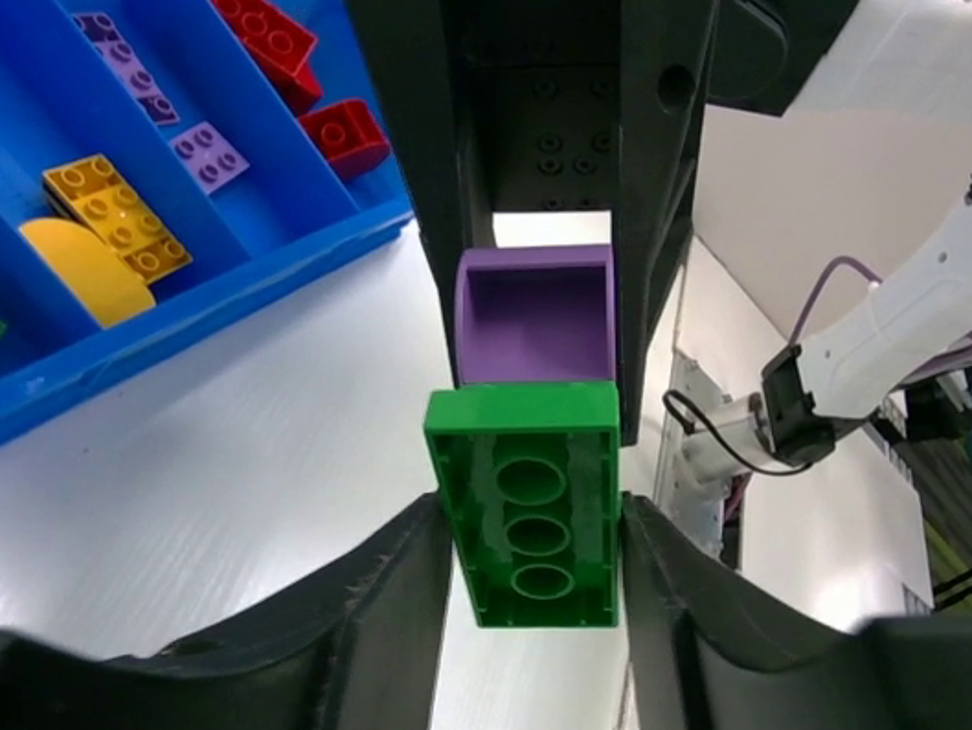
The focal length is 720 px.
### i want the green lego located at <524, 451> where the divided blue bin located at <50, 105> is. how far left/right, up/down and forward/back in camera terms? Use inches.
Left by 9.7 in, up by 6.3 in, forward by 8.9 in.

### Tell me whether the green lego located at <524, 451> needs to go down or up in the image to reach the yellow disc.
Up.

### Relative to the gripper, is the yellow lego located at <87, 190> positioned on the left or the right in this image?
Left.

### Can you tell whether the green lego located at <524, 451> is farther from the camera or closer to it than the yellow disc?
Closer.

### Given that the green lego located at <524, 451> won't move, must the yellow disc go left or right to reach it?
Right.

